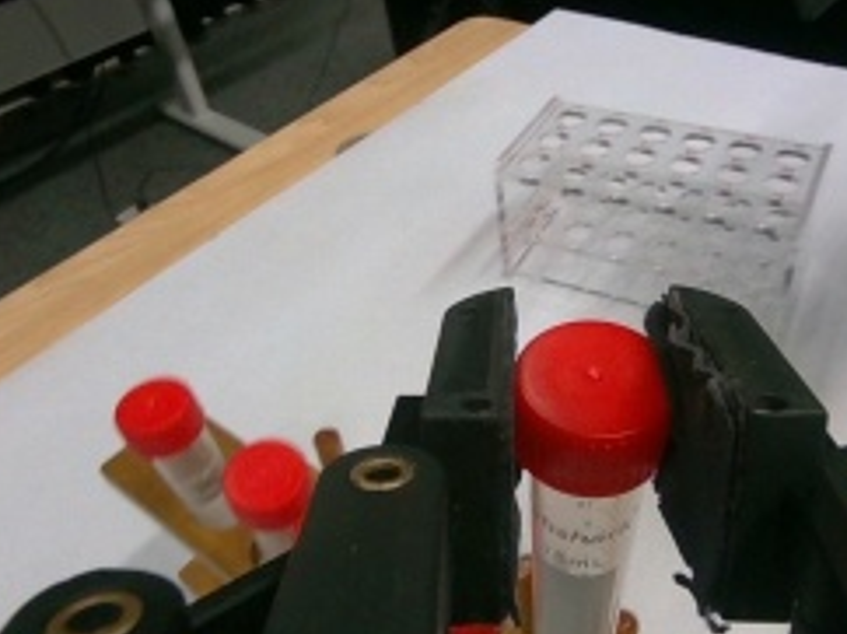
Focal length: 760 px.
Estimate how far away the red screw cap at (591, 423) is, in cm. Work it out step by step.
Actual size ≈ 2.0 cm
Opposite edges: (591, 324), (591, 495)
Size in the image = 495 - 324 = 171 px
Depth = focal length * actual size / size in the image = 760 * 2.0 / 171 = 8.9 cm
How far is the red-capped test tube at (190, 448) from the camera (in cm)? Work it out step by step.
Actual size ≈ 1.7 cm
Opposite edges: (162, 475), (208, 432)
Size in the image = sqrt((208 - 162)^2 + (475 - 432)^2) = 63 px
Depth = focal length * actual size / size in the image = 760 * 1.7 / 63 = 20.5 cm
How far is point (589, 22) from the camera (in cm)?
67.9
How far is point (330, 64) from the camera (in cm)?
207.0
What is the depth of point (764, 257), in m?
0.355
